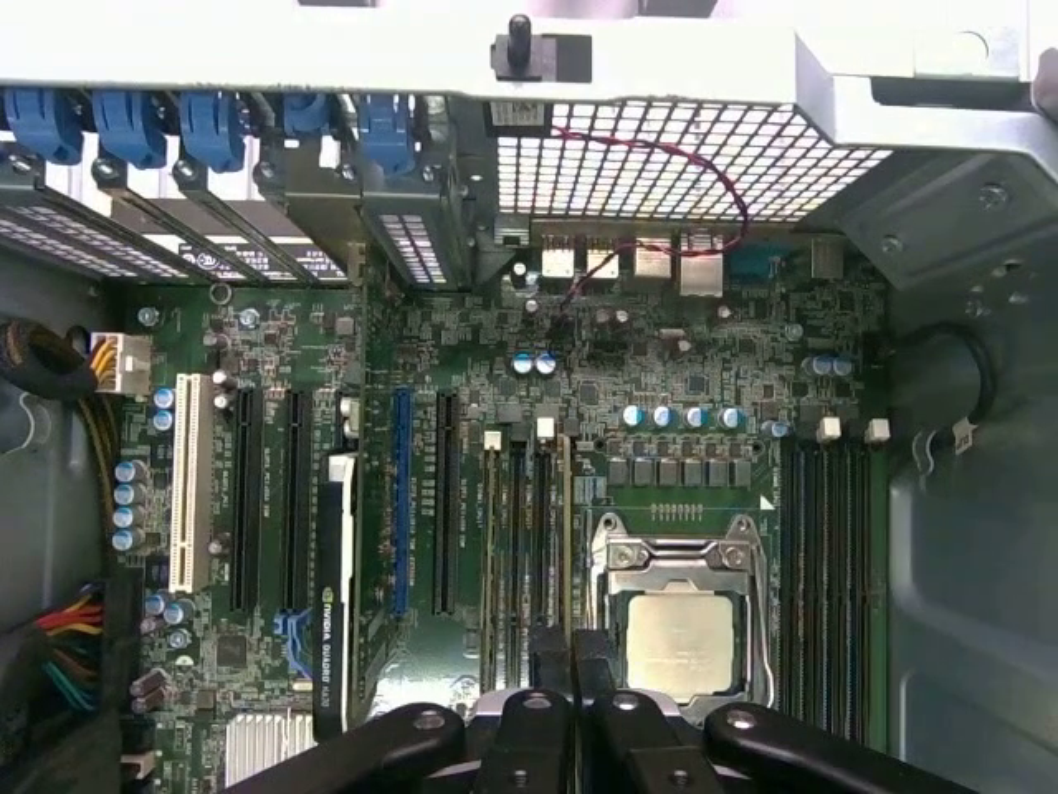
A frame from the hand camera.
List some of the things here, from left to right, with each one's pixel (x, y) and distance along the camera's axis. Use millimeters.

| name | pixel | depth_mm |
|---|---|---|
| black cable | [38, 361] | 214 |
| blue plastic latch | [45, 123] | 150 |
| multicolored cable bundle | [75, 632] | 234 |
| blue plastic latch | [128, 123] | 149 |
| blue plastic latch | [210, 123] | 151 |
| silver heatsink | [257, 743] | 256 |
| blue plastic latch | [281, 619] | 253 |
| blue plastic latch | [305, 114] | 157 |
| blue plastic latch | [384, 121] | 148 |
| green computer motherboard | [493, 432] | 254 |
| black cable | [979, 353] | 223 |

